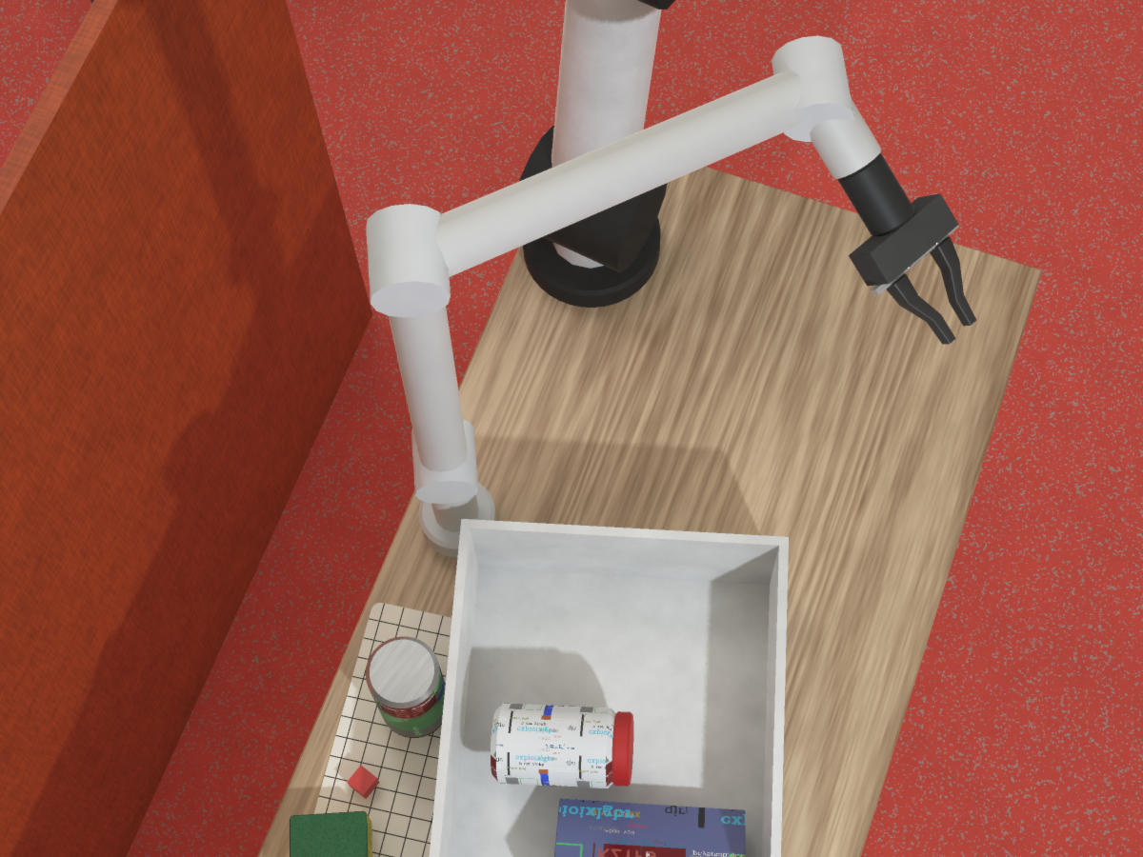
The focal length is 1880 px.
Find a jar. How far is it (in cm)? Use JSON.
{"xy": [562, 746], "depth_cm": 165.9}
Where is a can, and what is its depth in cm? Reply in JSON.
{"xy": [407, 686], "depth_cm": 166.7}
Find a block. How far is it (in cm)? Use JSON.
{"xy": [363, 782], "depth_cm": 173.7}
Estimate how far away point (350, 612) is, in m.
2.57
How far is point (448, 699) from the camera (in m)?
1.66
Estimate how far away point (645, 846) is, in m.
1.67
